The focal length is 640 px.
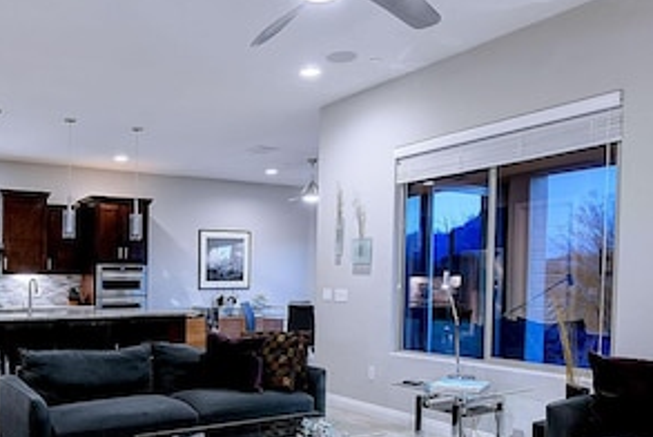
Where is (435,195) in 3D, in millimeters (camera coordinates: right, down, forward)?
(911, -164, 5923)

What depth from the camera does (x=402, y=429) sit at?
540cm

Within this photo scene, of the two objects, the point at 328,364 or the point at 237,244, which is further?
the point at 237,244

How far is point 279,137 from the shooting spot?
806 centimetres

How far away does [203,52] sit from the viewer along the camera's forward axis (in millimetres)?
5131

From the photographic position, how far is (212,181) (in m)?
10.7

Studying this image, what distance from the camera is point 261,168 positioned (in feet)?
32.8

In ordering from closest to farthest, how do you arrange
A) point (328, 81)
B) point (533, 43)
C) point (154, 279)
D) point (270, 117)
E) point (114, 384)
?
point (114, 384) < point (533, 43) < point (328, 81) < point (270, 117) < point (154, 279)

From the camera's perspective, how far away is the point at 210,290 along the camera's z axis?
10301 millimetres

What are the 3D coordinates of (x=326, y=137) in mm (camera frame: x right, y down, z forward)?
(-51, -788, 6785)

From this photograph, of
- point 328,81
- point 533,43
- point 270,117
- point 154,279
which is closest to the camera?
point 533,43

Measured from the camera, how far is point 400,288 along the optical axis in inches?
230

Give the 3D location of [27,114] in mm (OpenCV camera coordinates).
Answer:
(-3194, -1096, 6614)

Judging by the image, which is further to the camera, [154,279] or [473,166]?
[154,279]

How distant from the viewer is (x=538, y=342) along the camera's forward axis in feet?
16.6

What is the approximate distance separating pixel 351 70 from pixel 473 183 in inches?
55.2

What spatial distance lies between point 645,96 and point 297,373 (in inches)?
111

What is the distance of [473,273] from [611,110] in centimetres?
161

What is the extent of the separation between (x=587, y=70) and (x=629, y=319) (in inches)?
65.1

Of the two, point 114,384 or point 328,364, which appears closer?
point 114,384

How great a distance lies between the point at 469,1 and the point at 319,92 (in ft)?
6.77

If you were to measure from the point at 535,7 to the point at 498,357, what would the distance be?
98.7 inches

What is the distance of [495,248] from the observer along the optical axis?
542cm
